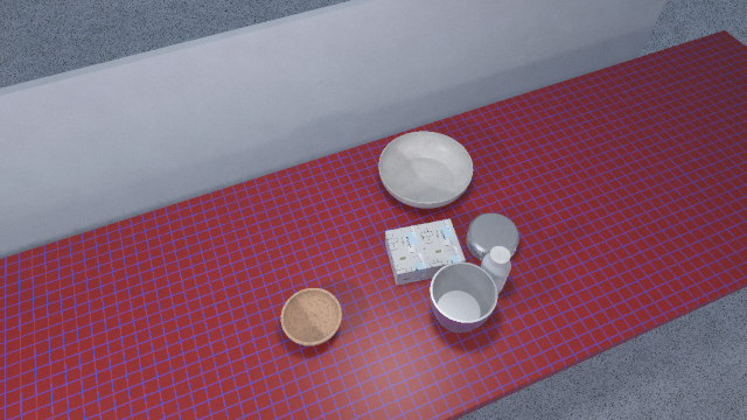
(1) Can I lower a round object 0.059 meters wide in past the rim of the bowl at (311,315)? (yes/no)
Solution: yes
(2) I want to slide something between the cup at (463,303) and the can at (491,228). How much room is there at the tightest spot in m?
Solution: 0.055 meters
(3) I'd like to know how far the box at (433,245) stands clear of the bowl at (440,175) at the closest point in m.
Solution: 0.030 meters
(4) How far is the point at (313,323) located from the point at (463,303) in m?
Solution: 0.239 meters
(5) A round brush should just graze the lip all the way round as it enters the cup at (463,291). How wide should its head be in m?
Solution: 0.092 meters
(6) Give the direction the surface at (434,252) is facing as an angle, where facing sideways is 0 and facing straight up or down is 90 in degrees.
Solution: 90°
